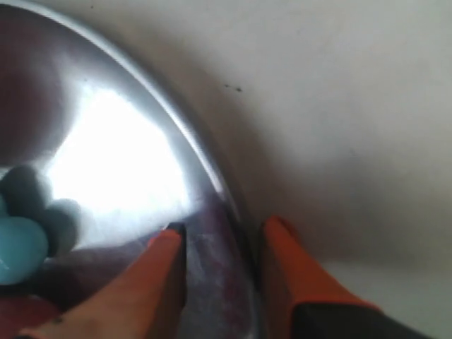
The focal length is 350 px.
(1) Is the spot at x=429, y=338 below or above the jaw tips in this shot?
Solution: below
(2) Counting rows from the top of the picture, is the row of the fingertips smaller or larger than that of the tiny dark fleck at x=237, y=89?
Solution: larger
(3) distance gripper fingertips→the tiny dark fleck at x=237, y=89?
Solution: 5.9 centimetres
